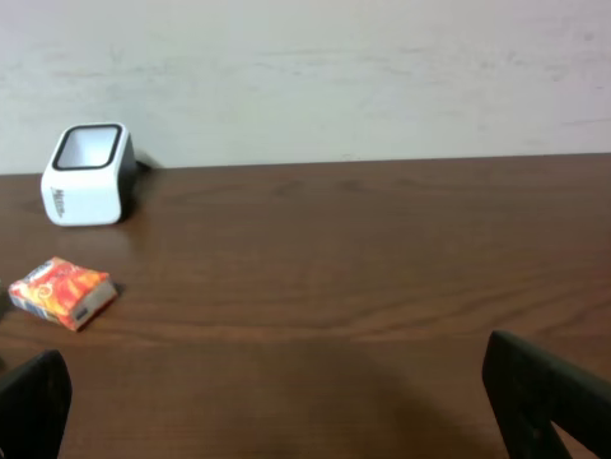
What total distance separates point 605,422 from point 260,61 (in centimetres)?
53.9

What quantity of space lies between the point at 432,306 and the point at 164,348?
0.220 meters

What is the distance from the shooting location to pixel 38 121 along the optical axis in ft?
1.802

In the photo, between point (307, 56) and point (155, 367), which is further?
point (307, 56)

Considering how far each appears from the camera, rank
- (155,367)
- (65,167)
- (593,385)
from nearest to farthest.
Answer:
(593,385) < (155,367) < (65,167)

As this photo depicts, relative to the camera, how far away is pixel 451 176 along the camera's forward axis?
1.883 feet

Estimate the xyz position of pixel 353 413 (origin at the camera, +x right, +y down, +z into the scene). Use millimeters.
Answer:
(30, 118, 268)

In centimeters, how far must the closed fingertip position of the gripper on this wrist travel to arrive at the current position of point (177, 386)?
21.6

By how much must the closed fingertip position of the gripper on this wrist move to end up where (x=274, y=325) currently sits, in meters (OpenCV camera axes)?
(-0.016, 0.043, 0.238)

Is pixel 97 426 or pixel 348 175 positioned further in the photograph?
pixel 348 175

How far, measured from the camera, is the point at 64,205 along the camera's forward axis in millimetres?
442

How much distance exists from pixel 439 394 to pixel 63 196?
1.369 feet

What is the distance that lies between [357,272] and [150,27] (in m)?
0.396

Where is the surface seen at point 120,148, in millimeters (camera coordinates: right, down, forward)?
(-219, -96, 468)

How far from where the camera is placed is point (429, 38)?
538 mm

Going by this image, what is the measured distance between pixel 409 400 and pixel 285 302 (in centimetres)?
12.6

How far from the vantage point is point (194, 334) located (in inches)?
12.67

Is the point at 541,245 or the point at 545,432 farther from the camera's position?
the point at 541,245

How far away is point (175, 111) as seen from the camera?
21.98 inches

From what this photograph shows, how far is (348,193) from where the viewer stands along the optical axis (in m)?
0.533

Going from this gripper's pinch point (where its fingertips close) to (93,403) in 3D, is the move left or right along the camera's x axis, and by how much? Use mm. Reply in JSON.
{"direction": "left", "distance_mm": 134}

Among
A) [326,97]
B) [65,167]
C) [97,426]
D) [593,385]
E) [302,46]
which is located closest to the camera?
[593,385]

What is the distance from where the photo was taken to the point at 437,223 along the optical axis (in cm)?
47.0

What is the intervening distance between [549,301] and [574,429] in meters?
0.331

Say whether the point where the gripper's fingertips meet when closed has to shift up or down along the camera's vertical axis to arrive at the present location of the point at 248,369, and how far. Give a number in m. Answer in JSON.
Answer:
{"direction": "down", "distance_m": 0.066}

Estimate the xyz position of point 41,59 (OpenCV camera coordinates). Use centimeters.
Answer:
(-34.8, -22.5, 50.9)

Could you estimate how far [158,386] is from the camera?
0.919ft
